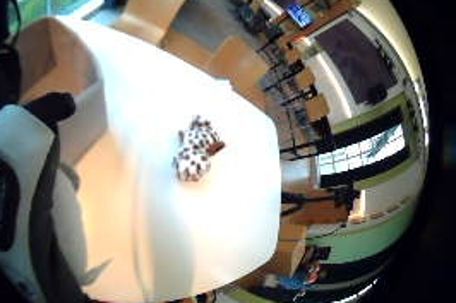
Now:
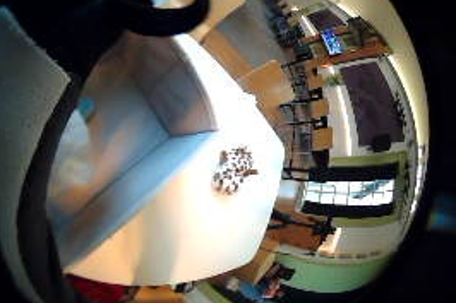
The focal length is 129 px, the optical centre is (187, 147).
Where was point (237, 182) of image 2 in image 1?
[198, 161]
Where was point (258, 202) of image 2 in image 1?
[255, 188]
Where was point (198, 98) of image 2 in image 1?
[90, 67]
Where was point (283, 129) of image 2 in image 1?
[276, 110]
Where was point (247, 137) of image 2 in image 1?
[215, 114]
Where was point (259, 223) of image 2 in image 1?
[266, 212]
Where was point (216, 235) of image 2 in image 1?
[205, 237]
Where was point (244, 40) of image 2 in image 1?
[211, 36]
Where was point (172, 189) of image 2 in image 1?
[122, 184]
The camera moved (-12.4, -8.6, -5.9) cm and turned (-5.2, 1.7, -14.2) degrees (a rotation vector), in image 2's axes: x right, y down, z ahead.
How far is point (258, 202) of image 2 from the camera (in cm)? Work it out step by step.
Match in image 1: (255, 188)
Lens distortion: too large to triangulate
Depth by eye ≈ 52.7 cm
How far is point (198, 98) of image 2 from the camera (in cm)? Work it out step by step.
Match in image 1: (90, 67)
Lens distortion: too large to triangulate
Depth by eye ≈ 17.8 cm
